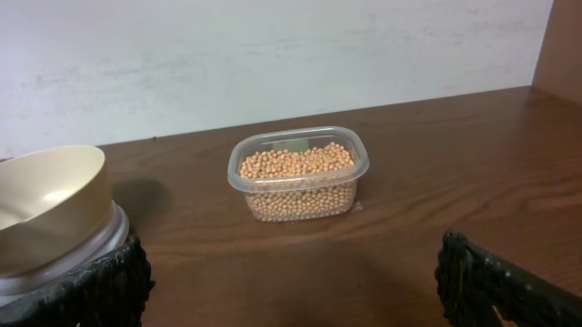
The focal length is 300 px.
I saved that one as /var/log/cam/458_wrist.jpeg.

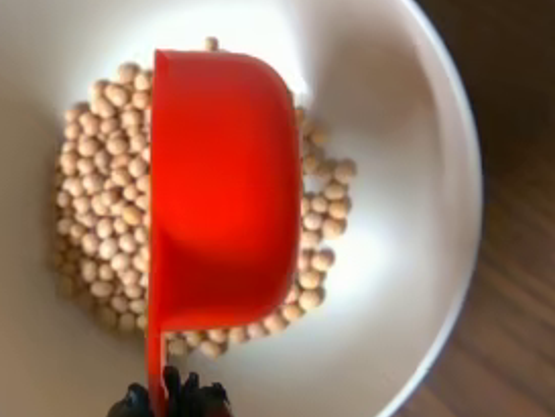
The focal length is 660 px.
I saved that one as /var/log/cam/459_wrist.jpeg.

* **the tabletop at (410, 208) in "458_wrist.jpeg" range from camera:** 35.2 centimeters
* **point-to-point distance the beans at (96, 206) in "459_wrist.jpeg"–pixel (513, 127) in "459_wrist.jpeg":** 16.1 centimeters
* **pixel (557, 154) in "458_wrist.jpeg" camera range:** 41.1 centimeters
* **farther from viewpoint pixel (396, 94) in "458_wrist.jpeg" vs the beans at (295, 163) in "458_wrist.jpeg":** pixel (396, 94) in "458_wrist.jpeg"
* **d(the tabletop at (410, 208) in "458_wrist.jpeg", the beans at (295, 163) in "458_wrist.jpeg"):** 14.8 centimeters
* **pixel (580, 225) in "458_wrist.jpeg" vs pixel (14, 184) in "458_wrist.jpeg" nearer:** pixel (580, 225) in "458_wrist.jpeg"
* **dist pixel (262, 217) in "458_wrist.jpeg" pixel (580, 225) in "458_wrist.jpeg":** 33.5 centimeters
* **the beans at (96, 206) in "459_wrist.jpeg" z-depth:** 23.7 centimeters
